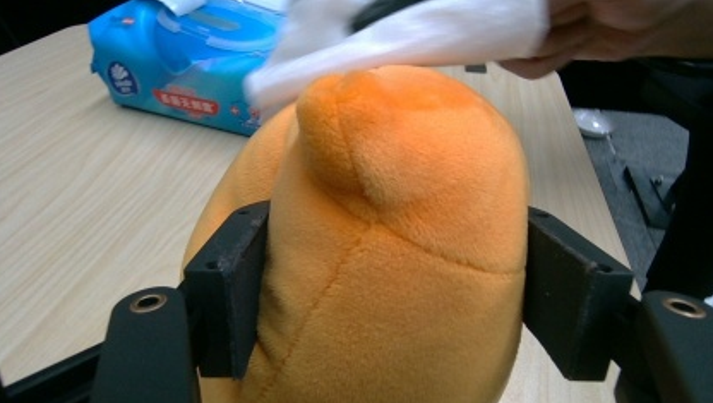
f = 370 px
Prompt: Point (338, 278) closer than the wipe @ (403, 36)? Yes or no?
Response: Yes.

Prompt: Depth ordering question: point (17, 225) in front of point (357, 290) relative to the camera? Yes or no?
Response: No.

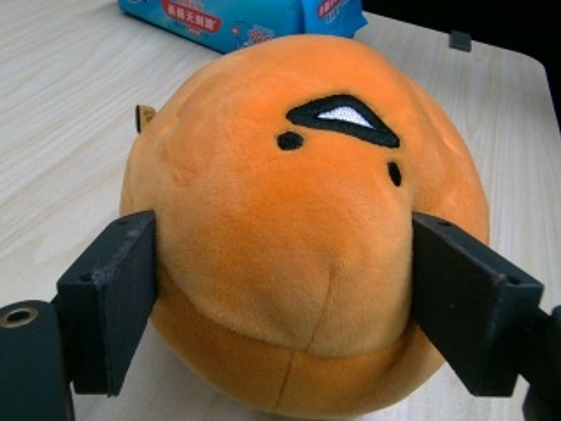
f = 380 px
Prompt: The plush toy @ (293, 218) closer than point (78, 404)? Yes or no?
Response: Yes.

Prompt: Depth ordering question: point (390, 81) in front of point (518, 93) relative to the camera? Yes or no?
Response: Yes.

